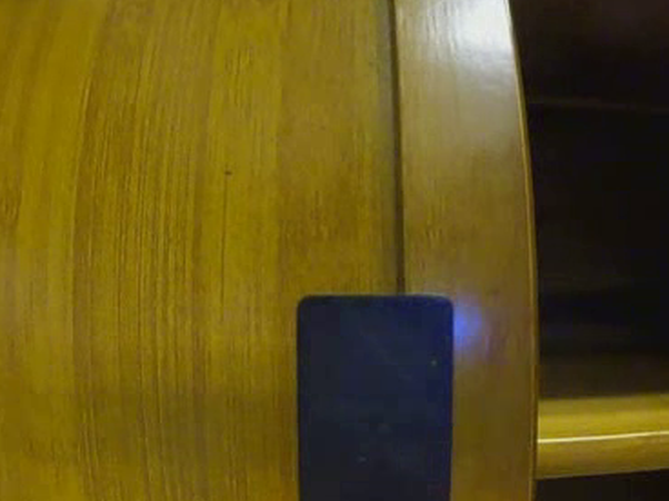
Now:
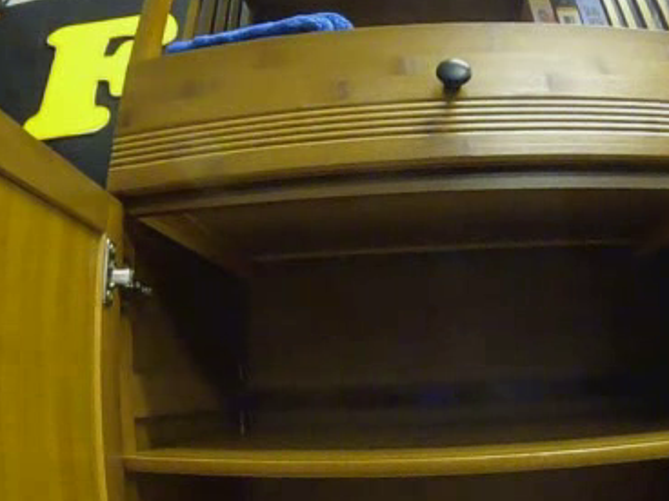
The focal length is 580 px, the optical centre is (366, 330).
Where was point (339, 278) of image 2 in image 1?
hidden
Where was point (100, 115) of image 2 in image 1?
out of view
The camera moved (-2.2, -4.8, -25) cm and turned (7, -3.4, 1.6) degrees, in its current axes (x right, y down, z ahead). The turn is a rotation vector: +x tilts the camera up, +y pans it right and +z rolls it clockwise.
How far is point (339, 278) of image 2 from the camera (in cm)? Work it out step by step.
Match in image 1: hidden, so can't triangulate
Depth ≈ 84.1 cm
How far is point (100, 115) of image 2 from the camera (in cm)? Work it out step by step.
Match in image 1: out of view, so can't triangulate
Depth ≈ 96.4 cm
